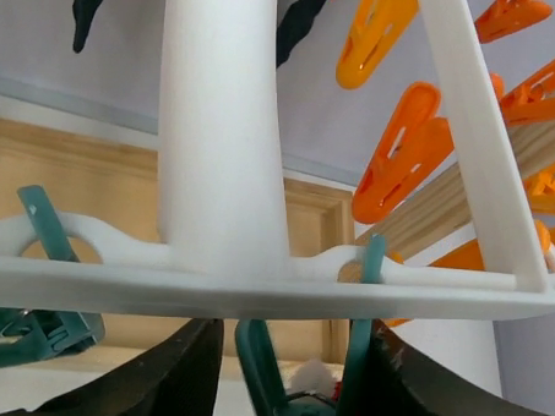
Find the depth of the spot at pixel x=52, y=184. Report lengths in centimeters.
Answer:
Somewhere near 53.4 centimeters.
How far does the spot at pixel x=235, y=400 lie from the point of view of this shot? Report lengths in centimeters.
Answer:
Roughly 50.0 centimeters from the viewpoint.
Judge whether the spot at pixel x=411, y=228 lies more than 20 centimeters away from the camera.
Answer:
yes
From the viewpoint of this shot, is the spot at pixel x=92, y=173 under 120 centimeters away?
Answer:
yes
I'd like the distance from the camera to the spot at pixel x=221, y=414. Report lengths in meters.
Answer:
Close to 0.489 meters.
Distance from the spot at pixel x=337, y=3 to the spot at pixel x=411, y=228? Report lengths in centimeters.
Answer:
It's about 23.2 centimeters.
